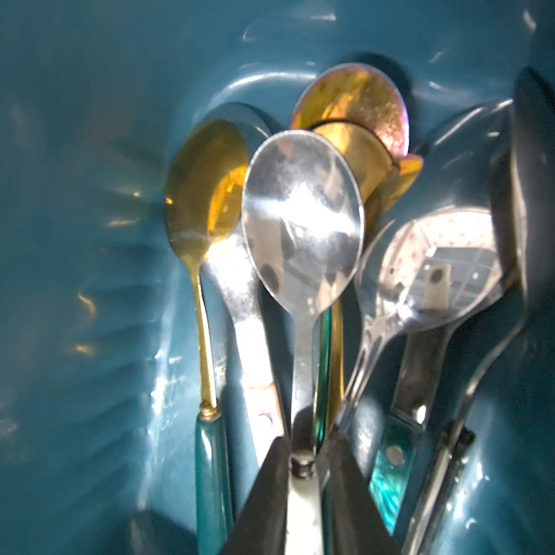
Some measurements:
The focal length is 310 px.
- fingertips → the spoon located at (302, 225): 6.4 centimeters.
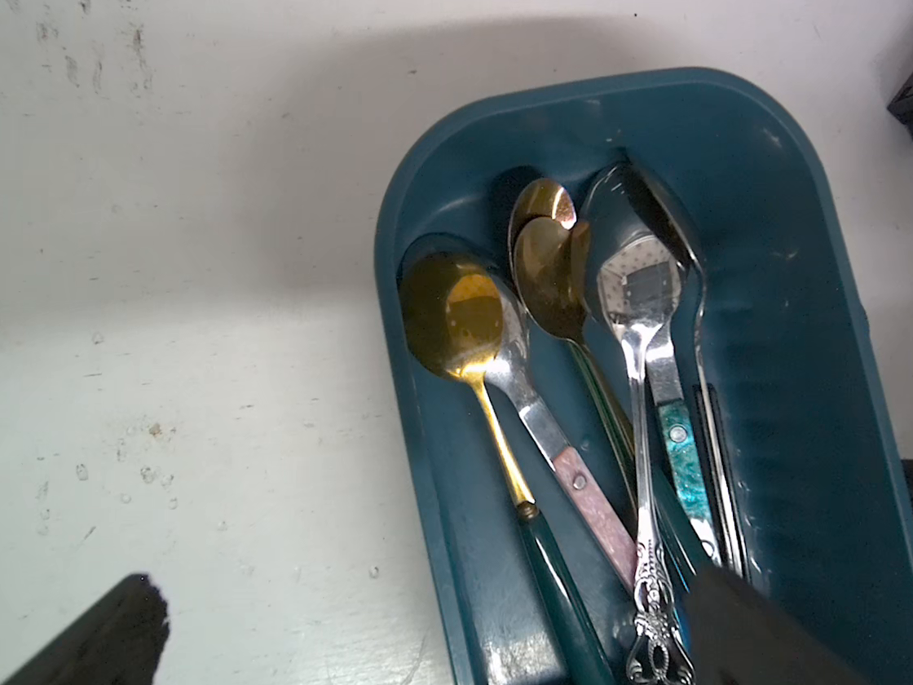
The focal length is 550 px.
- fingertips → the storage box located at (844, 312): 18.1 centimeters.
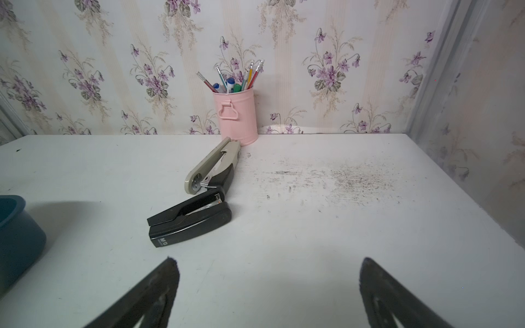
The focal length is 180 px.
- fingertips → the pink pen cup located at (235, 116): 35.2 centimeters.
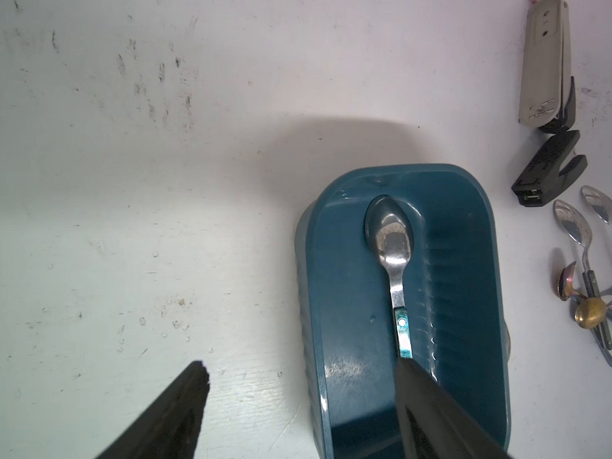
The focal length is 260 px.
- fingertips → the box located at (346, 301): 14.5 centimeters.
